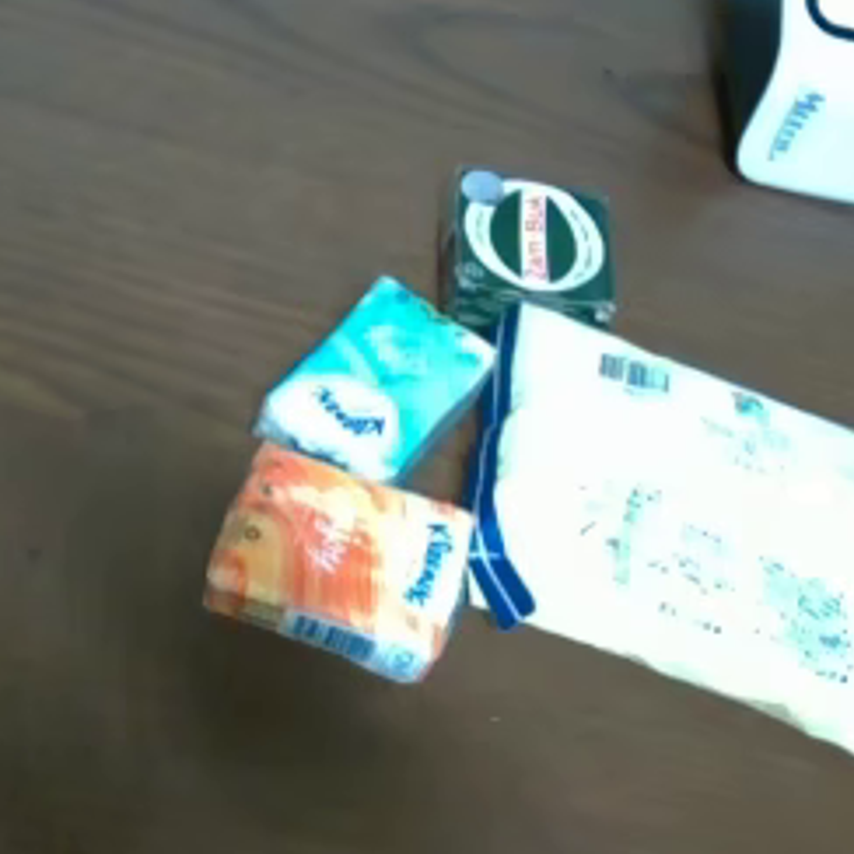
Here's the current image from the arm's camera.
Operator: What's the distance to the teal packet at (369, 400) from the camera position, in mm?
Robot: 371 millimeters
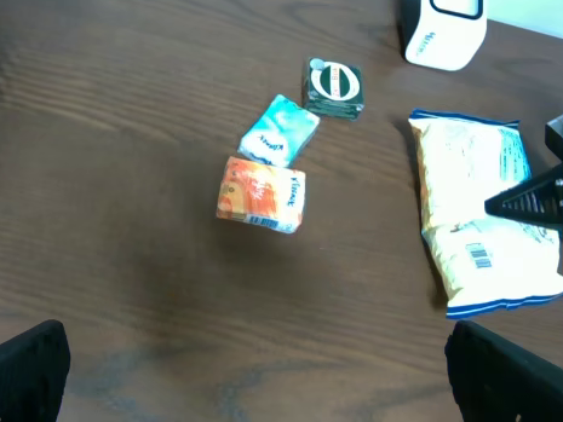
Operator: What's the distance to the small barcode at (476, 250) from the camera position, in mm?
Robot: 353 millimeters
